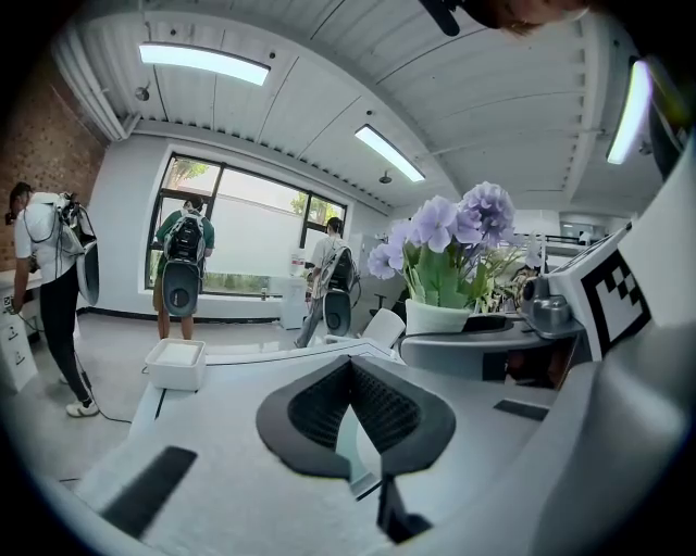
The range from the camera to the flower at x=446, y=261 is 0.13 m.
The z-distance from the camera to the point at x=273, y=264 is 2.79 m.
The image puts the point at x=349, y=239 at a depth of 3.39 m.
